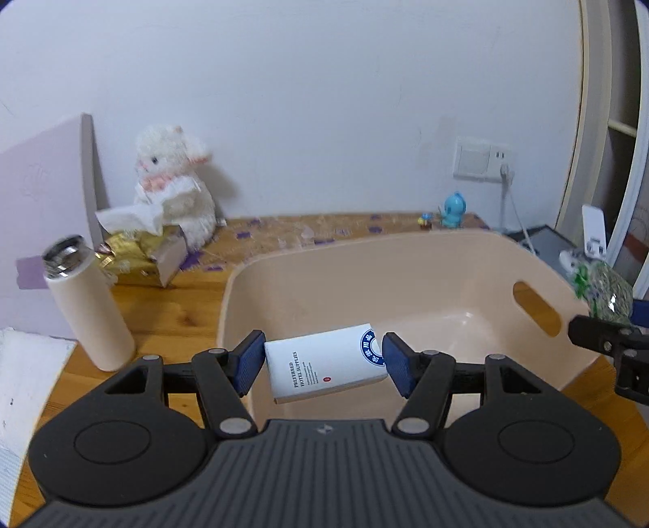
Operator: The wooden worktop at pixel (178,308) is how far from the camera?
A: 377 millimetres
B: 914 millimetres
C: 242 millimetres
D: 587 millimetres
Robot: A: 377 millimetres
Operator: Looking at this photo, what's the depth of the beige tub at pixel (405,260)?
A: 441 millimetres
B: 304 millimetres
C: 640 millimetres
D: 929 millimetres
Robot: B: 304 millimetres
Operator: how far away is the beige tub at pixel (405,260) from the wooden worktop at pixel (178,308)
A: 300 millimetres
B: 178 millimetres
C: 63 millimetres
D: 106 millimetres
Robot: A: 300 millimetres
Operator: Estimate depth: the white box at pixel (326,367).
A: 61 millimetres
B: 28 millimetres
C: 135 millimetres
D: 13 millimetres
Robot: C: 135 millimetres
Operator: Which has more distance from the camera: pixel (516,374) or pixel (278,289)?
A: pixel (516,374)
B: pixel (278,289)
Robot: B: pixel (278,289)
